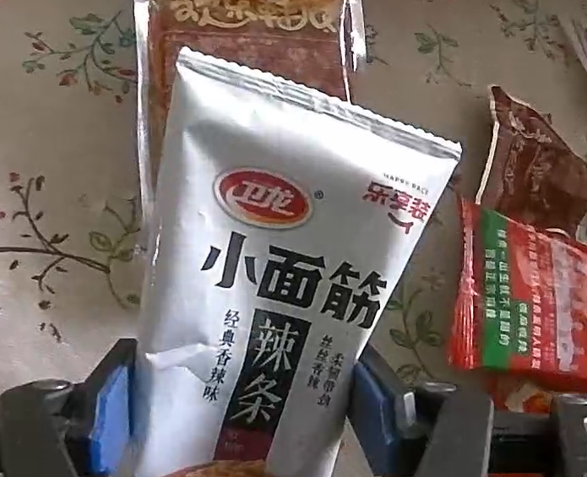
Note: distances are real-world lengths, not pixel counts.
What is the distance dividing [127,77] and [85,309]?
0.284 feet

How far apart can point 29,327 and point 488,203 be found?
161 mm

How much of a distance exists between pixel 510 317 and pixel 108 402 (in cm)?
12.7

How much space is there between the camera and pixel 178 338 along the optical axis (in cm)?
12.5

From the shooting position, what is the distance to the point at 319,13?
0.212 meters

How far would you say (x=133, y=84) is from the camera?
0.215 meters

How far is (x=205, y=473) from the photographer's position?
12.2 centimetres

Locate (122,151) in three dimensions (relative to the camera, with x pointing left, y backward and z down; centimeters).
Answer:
(5.7, -20.4, -2.9)

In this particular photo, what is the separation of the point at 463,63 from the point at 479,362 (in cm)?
14.2

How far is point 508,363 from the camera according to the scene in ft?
0.581

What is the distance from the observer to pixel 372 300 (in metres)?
0.120

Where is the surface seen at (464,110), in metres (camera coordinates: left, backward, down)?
(-0.071, -0.250, -0.052)

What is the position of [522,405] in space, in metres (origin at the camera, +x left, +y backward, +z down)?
(-0.074, -0.188, 0.054)

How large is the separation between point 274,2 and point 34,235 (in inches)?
4.42

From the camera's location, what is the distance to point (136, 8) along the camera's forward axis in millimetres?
193

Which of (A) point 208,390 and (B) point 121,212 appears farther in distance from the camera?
(B) point 121,212

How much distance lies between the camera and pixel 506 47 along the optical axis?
273 mm

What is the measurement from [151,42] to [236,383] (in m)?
0.119

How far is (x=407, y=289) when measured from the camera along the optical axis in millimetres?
212
